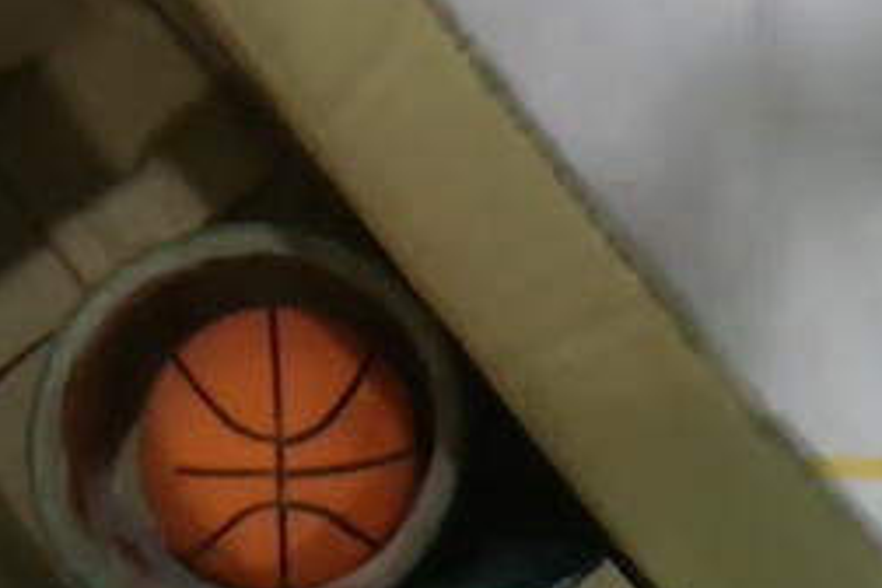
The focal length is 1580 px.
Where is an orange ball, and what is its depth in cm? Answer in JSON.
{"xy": [281, 460], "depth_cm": 30.9}
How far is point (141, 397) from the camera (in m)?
0.328
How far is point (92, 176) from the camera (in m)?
0.362
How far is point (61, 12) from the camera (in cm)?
34.0
